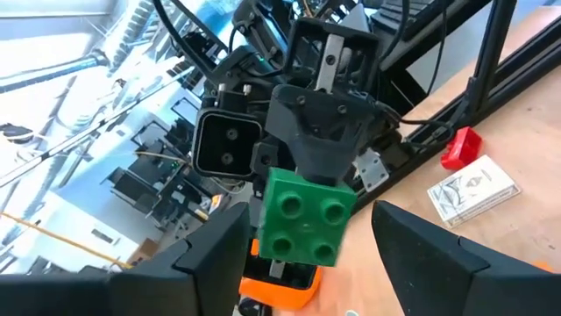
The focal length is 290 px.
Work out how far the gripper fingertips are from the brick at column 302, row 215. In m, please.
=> around 0.009 m
